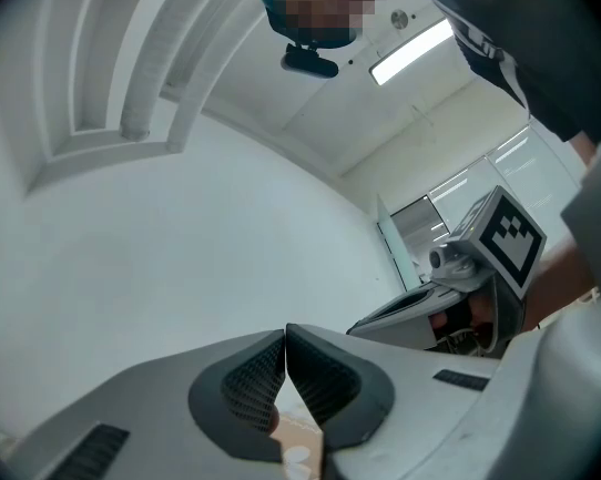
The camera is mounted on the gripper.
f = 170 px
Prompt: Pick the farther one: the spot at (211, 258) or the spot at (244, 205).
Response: the spot at (244, 205)

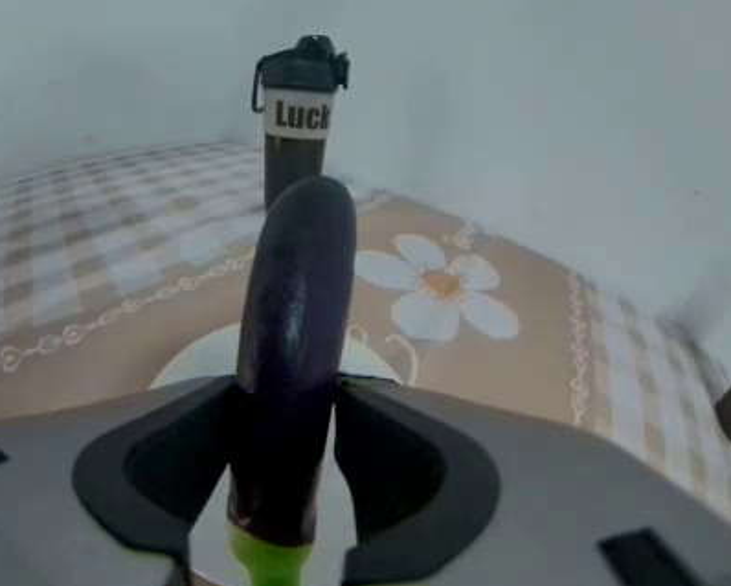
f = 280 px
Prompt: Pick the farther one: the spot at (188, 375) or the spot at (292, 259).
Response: the spot at (188, 375)

